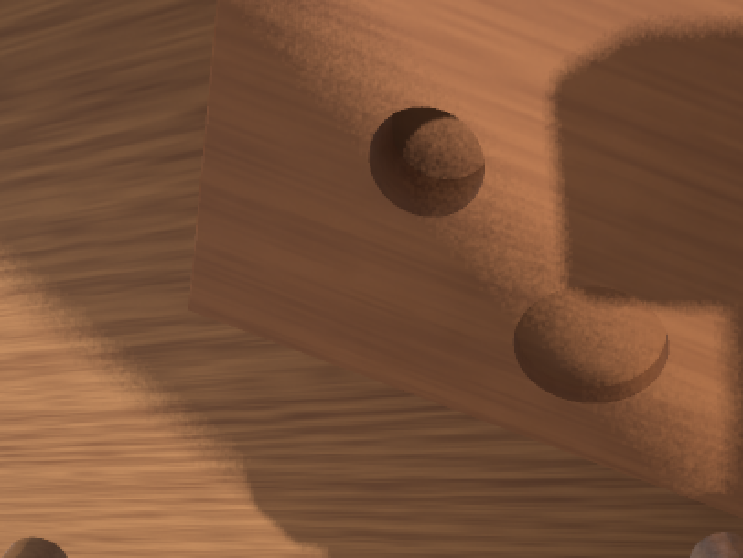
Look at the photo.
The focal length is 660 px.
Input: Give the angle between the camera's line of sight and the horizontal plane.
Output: About 52 degrees
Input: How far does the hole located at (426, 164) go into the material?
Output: About 0.5 in
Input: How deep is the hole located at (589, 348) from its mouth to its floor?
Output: About 0.2 in
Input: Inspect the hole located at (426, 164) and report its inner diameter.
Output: About 0.7 in
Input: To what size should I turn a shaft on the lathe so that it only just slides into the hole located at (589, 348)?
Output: About 1.0 in
